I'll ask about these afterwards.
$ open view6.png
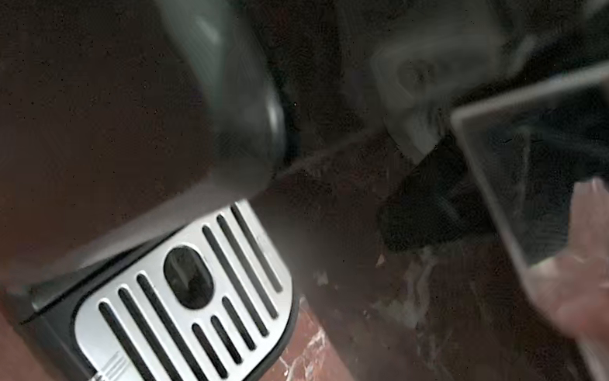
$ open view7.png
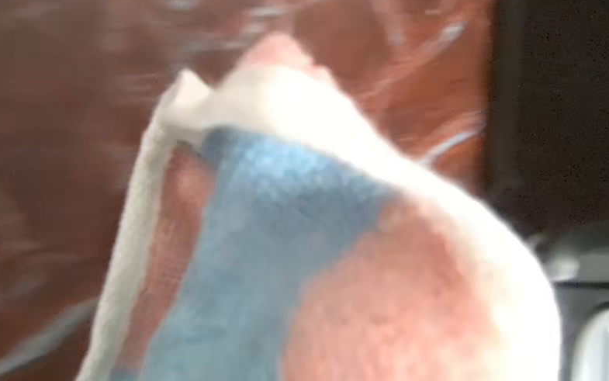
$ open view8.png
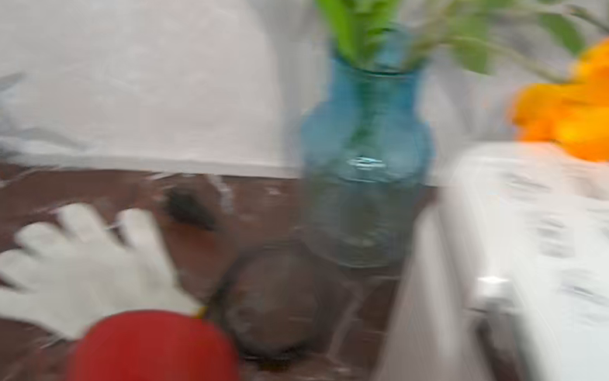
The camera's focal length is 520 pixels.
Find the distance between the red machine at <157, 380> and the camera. 225 mm
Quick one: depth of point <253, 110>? 592 mm
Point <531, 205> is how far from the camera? 240 mm
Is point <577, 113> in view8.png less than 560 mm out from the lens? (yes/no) yes
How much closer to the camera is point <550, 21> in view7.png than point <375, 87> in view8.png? 279 mm
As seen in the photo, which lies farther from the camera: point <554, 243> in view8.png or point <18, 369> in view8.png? point <18, 369> in view8.png
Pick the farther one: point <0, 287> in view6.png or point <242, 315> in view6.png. point <242, 315> in view6.png
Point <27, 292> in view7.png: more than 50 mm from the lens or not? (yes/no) yes
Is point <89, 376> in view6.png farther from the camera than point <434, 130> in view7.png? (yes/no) yes
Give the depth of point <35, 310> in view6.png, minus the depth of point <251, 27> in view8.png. -332 mm
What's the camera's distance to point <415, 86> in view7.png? 139 mm
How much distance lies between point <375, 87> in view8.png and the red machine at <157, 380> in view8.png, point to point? 278 mm
